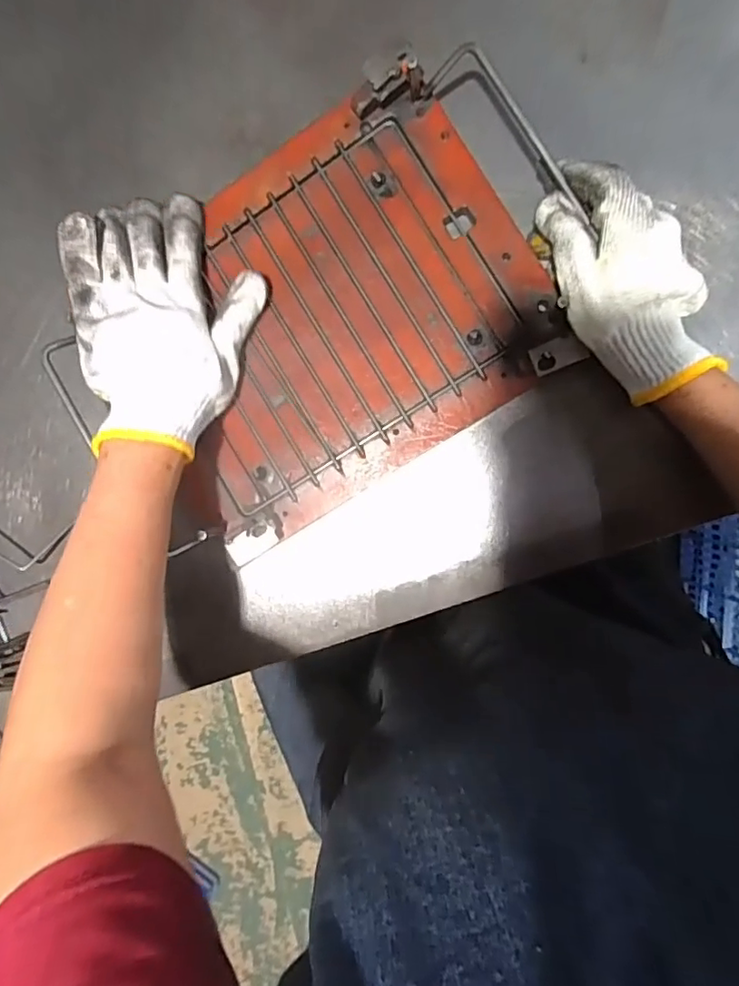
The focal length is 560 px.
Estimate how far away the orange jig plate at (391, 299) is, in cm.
40.5
